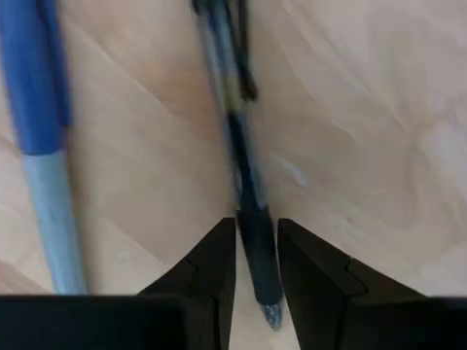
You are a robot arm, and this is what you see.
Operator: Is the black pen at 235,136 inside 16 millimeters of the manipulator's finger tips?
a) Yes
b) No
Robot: b)
